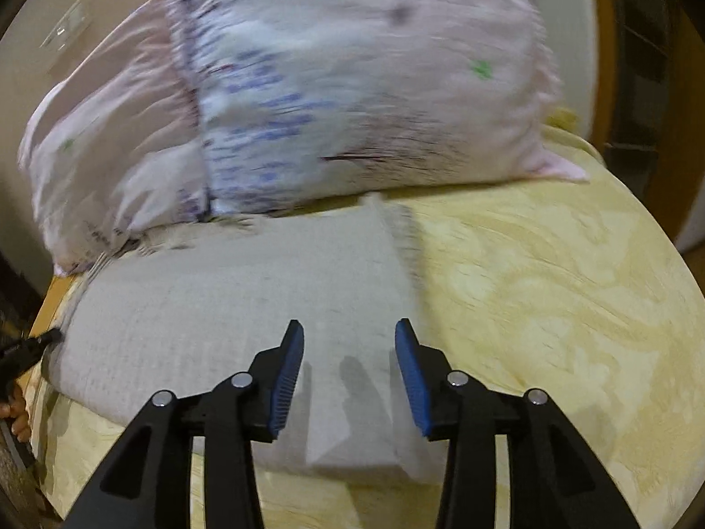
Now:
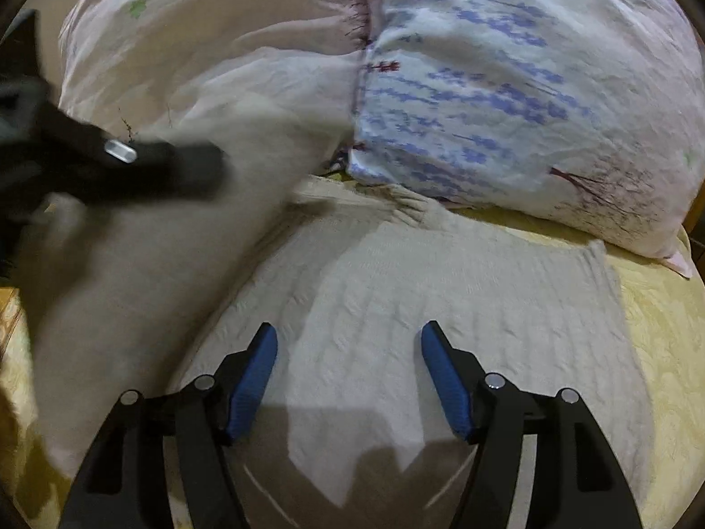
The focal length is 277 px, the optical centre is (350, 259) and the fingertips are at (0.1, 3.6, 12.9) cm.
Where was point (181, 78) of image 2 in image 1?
[111, 185]
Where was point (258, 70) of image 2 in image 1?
[149, 169]
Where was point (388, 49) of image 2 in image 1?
[205, 131]
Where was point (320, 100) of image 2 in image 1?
[187, 176]
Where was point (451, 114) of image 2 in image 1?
[246, 157]
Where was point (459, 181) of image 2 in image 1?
[270, 195]
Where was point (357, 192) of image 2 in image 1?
[220, 226]
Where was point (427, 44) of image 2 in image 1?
[221, 119]
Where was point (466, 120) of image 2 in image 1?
[255, 157]
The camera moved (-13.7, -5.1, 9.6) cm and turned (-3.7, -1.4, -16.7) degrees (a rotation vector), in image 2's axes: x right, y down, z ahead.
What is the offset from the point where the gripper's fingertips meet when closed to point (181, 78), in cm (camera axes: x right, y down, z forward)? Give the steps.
In image 1: (111, 185)
Lens distortion: too large to triangulate
Depth by eye ≈ 18.1 cm
Right of the camera ≈ -15.8 cm
Down from the camera ≈ -16.9 cm
From the fingertips = (right, down, depth) − fingertips = (-15.8, -16.9, 18.1) − (0.1, 3.6, 12.9) = (-15.9, -20.5, 5.2) cm
Between the fingers? no
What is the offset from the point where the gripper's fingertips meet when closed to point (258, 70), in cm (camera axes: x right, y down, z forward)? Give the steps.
In image 1: (149, 169)
Lens distortion: too large to triangulate
Depth by eye ≈ 18.1 cm
Right of the camera ≈ -7.7 cm
Down from the camera ≈ -15.6 cm
From the fingertips = (right, down, depth) − fingertips = (-7.7, -15.6, 18.1) − (0.1, 3.6, 12.9) = (-7.8, -19.2, 5.2) cm
Between the fingers? no
